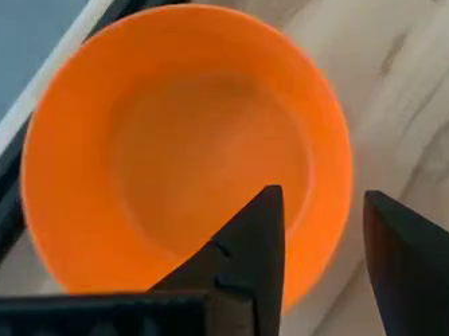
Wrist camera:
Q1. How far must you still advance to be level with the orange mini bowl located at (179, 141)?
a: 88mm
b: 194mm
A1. a

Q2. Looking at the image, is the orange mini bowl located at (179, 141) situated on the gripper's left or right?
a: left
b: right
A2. a

